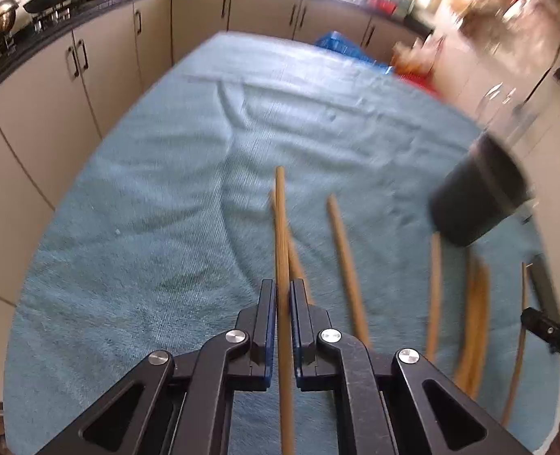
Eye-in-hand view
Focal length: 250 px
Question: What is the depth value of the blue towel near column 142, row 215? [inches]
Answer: 6.7

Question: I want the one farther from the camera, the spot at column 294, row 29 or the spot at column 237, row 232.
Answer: spot at column 294, row 29

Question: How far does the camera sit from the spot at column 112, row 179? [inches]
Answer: 7.1

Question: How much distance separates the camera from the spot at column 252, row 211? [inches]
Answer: 7.6

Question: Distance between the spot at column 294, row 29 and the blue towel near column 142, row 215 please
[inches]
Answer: 52.8

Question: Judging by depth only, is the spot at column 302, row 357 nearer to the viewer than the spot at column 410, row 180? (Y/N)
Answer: Y

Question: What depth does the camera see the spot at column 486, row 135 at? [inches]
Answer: 6.0

